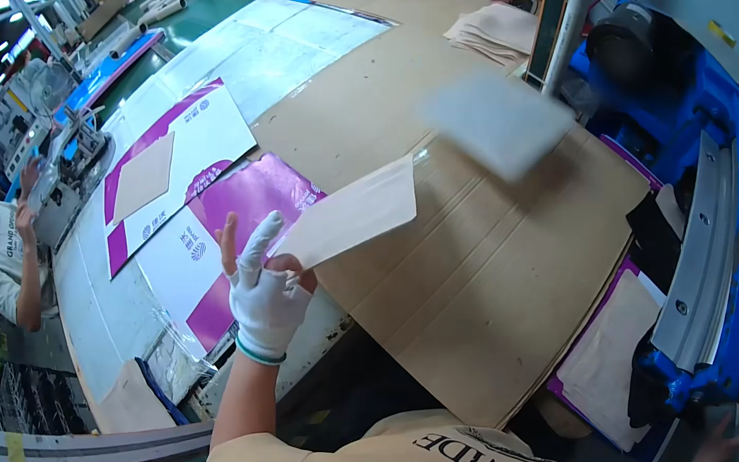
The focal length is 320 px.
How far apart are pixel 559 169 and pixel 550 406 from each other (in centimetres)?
40.2

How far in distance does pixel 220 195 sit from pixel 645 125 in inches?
34.61

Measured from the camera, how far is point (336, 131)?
23.15 inches

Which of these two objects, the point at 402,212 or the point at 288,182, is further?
the point at 288,182

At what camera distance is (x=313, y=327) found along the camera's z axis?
1.494 feet

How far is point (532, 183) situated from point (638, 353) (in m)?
0.331

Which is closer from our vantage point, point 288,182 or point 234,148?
point 288,182

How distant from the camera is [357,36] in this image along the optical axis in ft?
2.385

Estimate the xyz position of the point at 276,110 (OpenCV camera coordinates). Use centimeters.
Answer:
(-20.7, -26.4, 65.0)

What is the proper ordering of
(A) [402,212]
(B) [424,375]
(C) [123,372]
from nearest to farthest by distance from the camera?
(A) [402,212] < (B) [424,375] < (C) [123,372]

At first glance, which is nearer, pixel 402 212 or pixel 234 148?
pixel 402 212

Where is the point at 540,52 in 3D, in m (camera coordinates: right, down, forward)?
(0.313, -0.339, 0.469)

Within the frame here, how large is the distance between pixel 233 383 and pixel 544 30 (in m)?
0.701

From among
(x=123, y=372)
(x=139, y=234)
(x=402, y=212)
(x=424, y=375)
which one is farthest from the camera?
(x=139, y=234)

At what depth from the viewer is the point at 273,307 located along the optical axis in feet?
0.901

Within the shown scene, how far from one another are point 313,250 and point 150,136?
29.84 inches

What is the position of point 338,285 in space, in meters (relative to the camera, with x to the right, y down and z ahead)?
(-0.045, 0.080, 0.462)

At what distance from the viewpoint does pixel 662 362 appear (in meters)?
0.188

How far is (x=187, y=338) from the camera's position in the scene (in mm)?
487

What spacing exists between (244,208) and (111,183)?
0.554 m

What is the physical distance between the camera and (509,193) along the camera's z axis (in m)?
0.480

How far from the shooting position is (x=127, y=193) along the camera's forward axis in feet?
2.141

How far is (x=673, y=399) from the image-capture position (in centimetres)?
16.4
